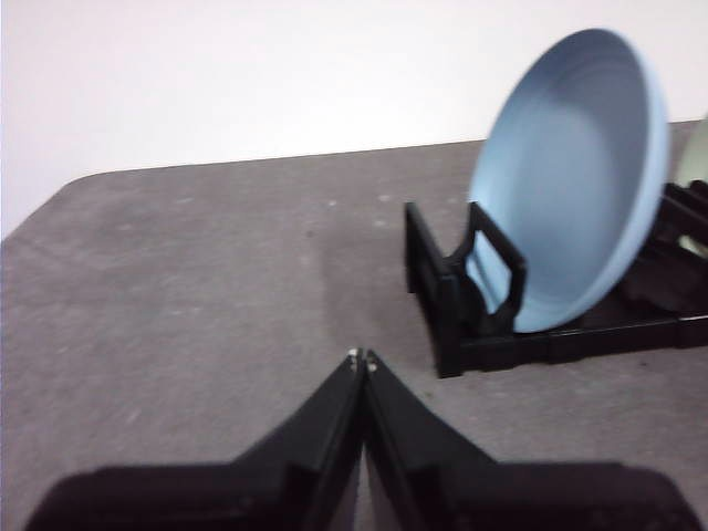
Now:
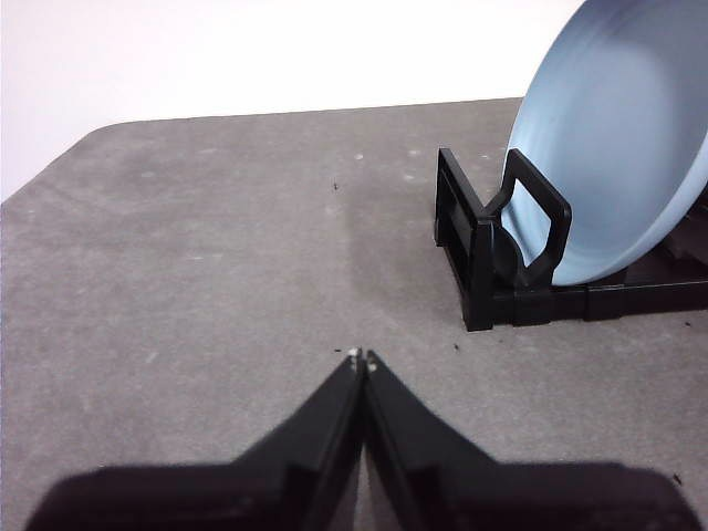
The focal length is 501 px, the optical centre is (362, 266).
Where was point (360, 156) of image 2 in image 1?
[333, 202]
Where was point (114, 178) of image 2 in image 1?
[91, 232]
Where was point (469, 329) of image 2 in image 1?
[440, 376]
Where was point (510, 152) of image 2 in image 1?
[470, 204]
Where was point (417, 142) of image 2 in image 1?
[387, 187]
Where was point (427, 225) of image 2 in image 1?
[399, 271]
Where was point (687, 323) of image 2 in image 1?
[643, 363]
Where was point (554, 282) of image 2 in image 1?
[517, 329]
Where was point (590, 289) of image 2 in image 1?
[551, 334]
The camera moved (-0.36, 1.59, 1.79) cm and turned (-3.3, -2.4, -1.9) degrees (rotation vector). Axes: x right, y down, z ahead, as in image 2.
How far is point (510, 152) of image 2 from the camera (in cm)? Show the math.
In image 1: (470, 204)
Lens distortion: small
With the camera's turn undone = (470, 204) rotated by (3.3, 2.4, 1.9) degrees = (496, 178)
Shift in y = 178 − 152 = 26 px
Pixels from centre = 178 − 266 = -88 px
Depth = (focal length × move down − pixels from centre × move ahead) ÷ shift = (501 × 1.59 − (-88) × 1.79) ÷ 26 = (796.59 − (-157.52)) ÷ 26 = 954.11 ÷ 26 = 36.7 cm
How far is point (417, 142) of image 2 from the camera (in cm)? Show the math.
In image 1: (387, 187)
Lens distortion: small
With the camera's turn undone = (387, 187) rotated by (3.3, 2.4, 1.9) degrees = (412, 158)
Shift in y = 158 − 142 = 16 px
Pixels from centre = 158 − 266 = -108 px
Depth = (focal length × move down − pixels from centre × move ahead) ÷ shift = (501 × 1.59 − (-108) × 1.79) ÷ 16 = (796.59 − (-193.32)) ÷ 16 = 989.91 ÷ 16 = 61.9 cm
